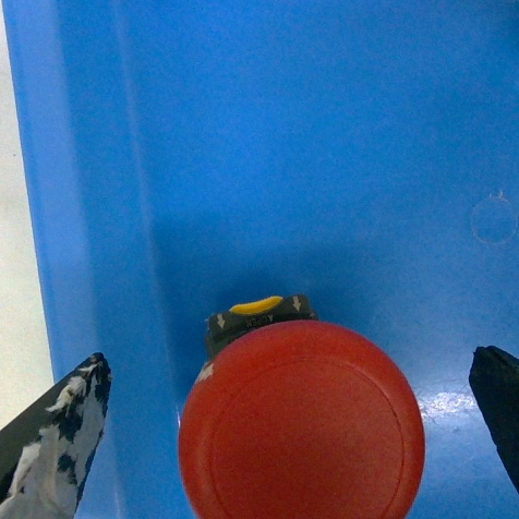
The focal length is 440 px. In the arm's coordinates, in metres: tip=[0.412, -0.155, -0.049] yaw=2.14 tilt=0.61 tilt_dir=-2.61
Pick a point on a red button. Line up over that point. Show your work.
Red button: at (301, 422)
Where the gripper would land: (296, 370)
Error right in the picture: about -0.002 m
Error up in the picture: about -0.005 m
Picture right, in the arm's axes = (cos(yaw), sin(yaw)) = (cos(2.14), sin(2.14)) = (-0.539, 0.842)
Picture up, in the arm's axes = (-sin(yaw), cos(yaw)) = (-0.842, -0.539)
Move = error right * picture right + error up * picture up = -0.002 * (-0.539, 0.842) + (-0.005) * (-0.842, -0.539) = (0.005, 0.001) m
Goal = tip + move = (0.412, -0.155) + (0.005, 0.001) = (0.417, -0.154) m
Distance to move = sqrt(0.005^2 + 0.001^2) = 0.005 m
Lined up before the move (within 0.02 m)? 0.005 < 0.02, so yes
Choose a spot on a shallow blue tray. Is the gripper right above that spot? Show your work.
Shallow blue tray: at (334, 159)
Where the gripper would land: (296, 370)
Error right in the picture: about 0.018 m
Error up in the picture: about 0.061 m
Picture right, in the arm's axes = (cos(yaw), sin(yaw)) = (cos(2.14), sin(2.14)) = (-0.539, 0.842)
Picture up, in the arm's axes = (-sin(yaw), cos(yaw)) = (-0.842, -0.539)
Move = error right * picture right + error up * picture up = 0.018 * (-0.539, 0.842) + 0.061 * (-0.842, -0.539) = (-0.061, -0.018) m
Goal = tip + move = (0.412, -0.155) + (-0.061, -0.018) = (0.351, -0.173) m
Distance to move = sqrt((-0.061)^2 + (-0.018)^2) = 0.064 m
Lined up (within 0.02 m)? 0.064 >= 0.02, so no
